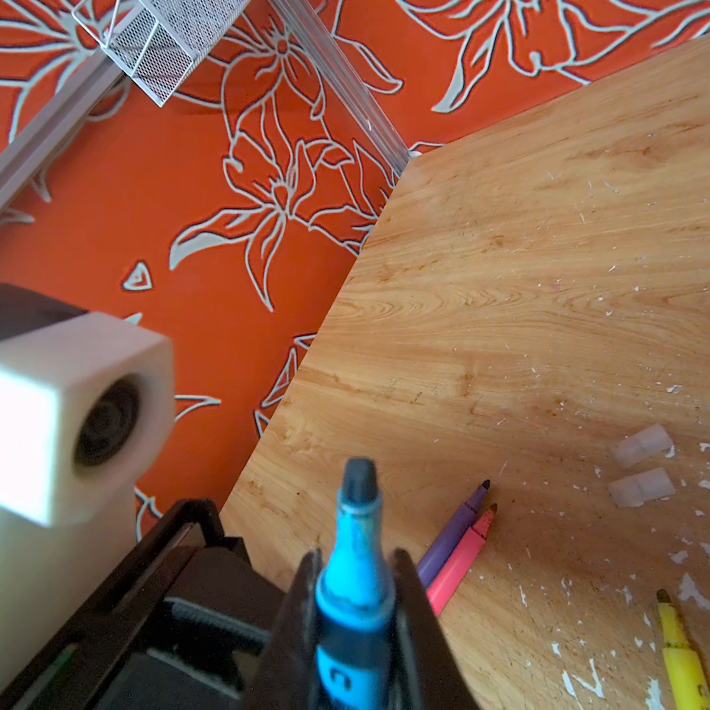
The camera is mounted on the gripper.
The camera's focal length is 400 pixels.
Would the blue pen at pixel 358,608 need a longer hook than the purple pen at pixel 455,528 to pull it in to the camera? no
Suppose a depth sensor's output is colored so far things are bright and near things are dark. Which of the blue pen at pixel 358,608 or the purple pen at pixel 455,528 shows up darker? the blue pen
